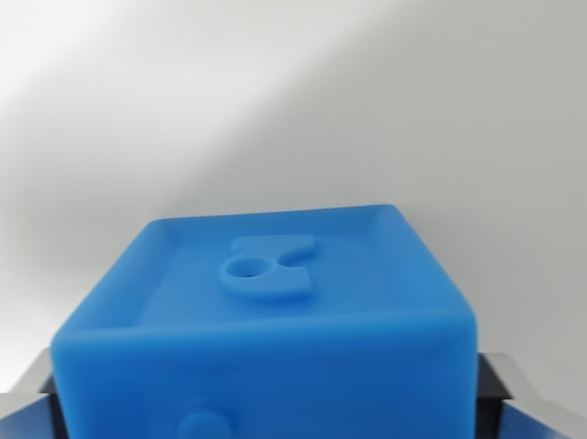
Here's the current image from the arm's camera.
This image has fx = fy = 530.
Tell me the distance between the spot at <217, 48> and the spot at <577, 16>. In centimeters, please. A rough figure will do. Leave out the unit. 7
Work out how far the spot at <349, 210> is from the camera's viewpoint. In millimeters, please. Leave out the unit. 115
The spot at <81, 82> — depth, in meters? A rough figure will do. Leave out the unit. 0.11
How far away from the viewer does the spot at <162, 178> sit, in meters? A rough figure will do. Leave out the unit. 0.11
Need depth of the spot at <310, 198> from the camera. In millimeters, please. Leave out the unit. 117
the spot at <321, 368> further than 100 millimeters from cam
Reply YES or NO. NO.
